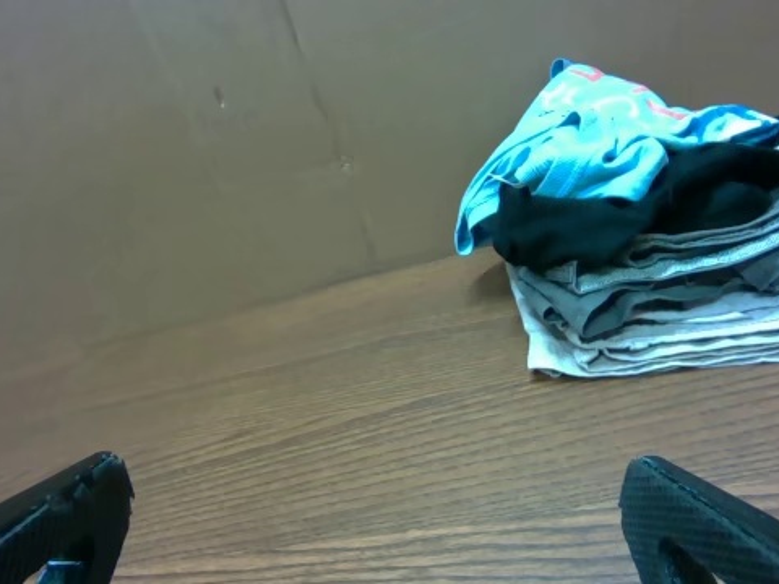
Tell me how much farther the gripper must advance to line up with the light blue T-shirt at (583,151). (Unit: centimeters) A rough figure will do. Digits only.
29

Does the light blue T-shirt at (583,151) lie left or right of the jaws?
right

